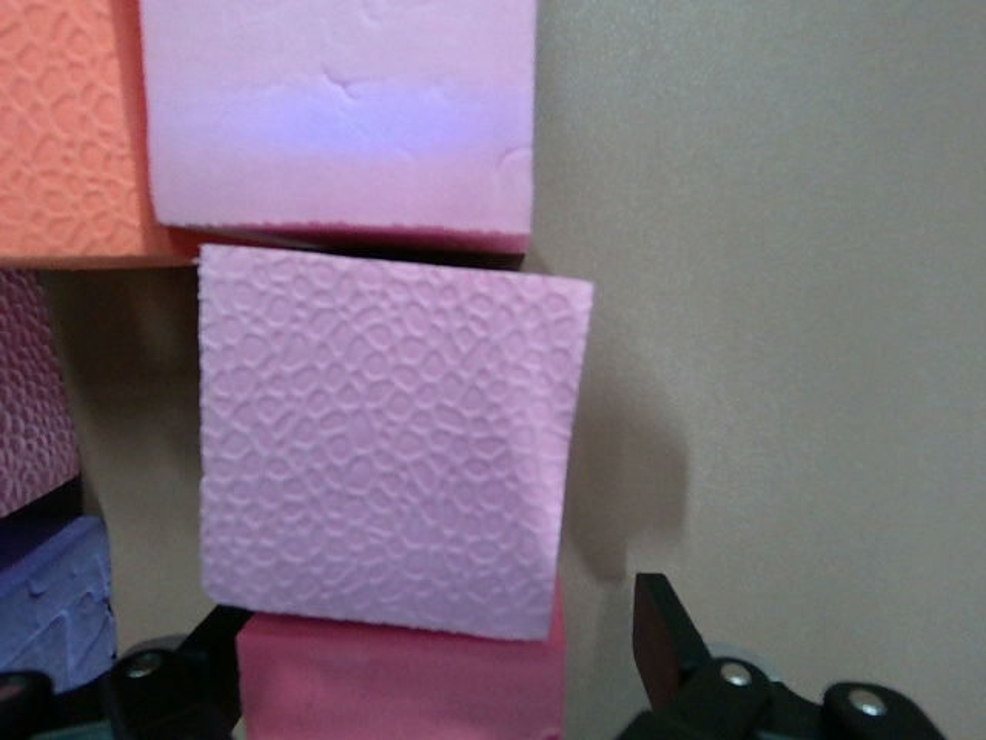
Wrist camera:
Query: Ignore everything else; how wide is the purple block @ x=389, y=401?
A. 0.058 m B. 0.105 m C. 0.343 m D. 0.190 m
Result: A
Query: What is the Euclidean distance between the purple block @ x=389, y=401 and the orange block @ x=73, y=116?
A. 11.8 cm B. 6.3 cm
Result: B
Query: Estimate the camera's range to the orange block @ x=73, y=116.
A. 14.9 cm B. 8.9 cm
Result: B
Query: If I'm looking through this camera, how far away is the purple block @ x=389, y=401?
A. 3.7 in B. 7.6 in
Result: A
